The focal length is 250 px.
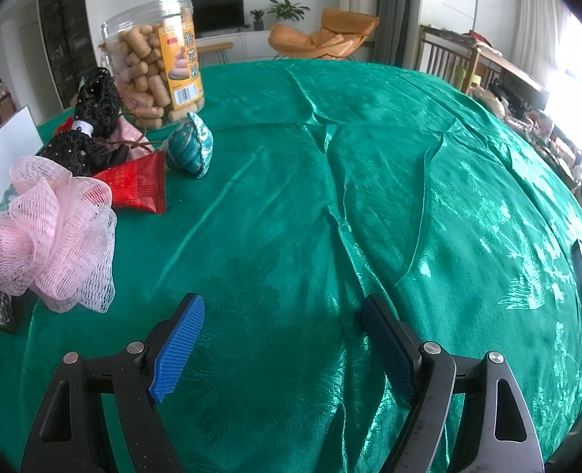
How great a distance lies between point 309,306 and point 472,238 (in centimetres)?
13.7

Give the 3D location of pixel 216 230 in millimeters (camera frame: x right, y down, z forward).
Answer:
(-47, -4, 152)

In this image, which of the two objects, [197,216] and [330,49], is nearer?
[197,216]

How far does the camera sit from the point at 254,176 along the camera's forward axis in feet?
0.60

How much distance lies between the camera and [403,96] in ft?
1.09

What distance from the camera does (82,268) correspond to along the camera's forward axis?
97mm

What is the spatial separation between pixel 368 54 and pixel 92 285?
10.342 feet

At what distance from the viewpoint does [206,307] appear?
4.72 inches

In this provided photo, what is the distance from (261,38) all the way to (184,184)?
2.88 m

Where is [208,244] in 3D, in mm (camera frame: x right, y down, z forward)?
(-51, 5, 145)

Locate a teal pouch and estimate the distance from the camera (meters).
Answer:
(192, 147), 0.160 meters

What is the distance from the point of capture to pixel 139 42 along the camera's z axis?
0.16m

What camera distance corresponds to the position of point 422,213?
16.5 cm

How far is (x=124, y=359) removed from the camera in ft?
0.19

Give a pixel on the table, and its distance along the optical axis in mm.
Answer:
(444, 191), 183 mm

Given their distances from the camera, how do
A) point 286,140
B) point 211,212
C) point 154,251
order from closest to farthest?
point 154,251 → point 211,212 → point 286,140

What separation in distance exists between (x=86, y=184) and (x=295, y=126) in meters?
0.20

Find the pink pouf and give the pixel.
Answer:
(52, 231)

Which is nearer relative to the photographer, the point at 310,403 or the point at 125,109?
the point at 310,403

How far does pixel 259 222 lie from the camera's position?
15.6 cm
